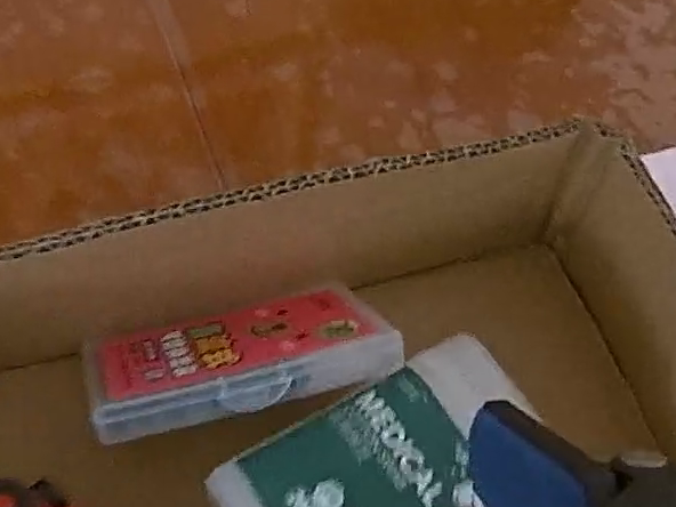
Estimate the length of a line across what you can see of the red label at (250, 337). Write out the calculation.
Real span ≈ 7.9 cm
Endpoints: (101, 373), (365, 311)
Span in pixels = √((365 - 101)² + (373 - 311)²) = 271 px
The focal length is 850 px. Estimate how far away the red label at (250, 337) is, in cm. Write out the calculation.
Depth = focal length · real span / span in pixels = 850 · 7.9 / 271 = 24.8 cm
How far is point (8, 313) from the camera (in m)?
0.244
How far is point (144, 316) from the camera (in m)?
0.263
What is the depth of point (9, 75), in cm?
37.2
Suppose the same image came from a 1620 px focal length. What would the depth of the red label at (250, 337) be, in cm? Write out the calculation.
Depth = focal length · real span / span in pixels = 1620 · 7.9 / 271 = 47.2 cm
